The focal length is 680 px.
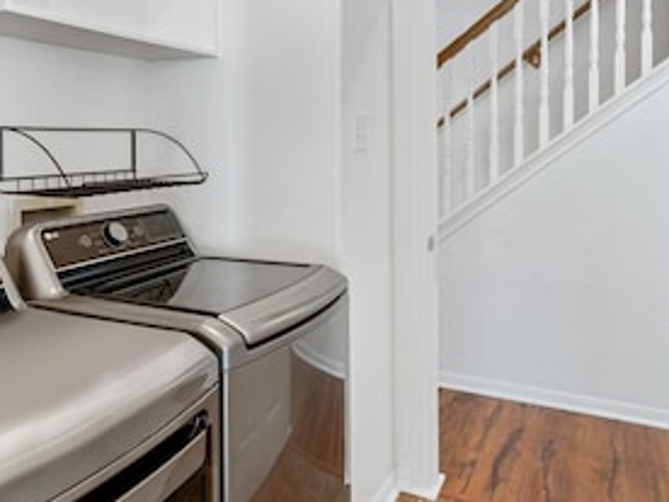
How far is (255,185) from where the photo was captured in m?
1.95

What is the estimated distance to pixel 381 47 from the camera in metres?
2.25

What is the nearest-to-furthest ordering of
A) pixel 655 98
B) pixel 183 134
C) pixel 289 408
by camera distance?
1. pixel 289 408
2. pixel 183 134
3. pixel 655 98

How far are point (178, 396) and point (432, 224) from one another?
5.34ft

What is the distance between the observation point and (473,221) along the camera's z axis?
137 inches

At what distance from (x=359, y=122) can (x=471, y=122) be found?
177 cm

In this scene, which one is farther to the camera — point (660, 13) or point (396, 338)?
point (660, 13)

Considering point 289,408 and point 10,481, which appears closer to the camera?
point 10,481

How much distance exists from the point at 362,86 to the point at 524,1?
192 cm

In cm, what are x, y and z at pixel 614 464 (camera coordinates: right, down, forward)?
(104, 79, 289)

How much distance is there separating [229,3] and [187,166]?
0.51 meters

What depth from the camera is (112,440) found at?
33.8 inches

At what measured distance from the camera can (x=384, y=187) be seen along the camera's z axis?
2.33 m

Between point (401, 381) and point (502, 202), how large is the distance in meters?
1.26

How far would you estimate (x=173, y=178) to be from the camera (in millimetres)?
2000

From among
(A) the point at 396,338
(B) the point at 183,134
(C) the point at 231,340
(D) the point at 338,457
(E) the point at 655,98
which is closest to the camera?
(C) the point at 231,340

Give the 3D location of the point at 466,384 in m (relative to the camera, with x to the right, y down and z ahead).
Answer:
(0.62, 0.64, 3.57)

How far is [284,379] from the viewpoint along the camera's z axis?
1355 millimetres

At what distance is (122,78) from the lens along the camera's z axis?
1.89 meters

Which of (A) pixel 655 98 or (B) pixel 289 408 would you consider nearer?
(B) pixel 289 408

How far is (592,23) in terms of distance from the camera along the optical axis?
11.1 ft

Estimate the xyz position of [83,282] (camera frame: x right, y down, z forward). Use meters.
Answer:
(-0.56, 0.07, 1.46)

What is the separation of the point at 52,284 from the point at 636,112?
107 inches
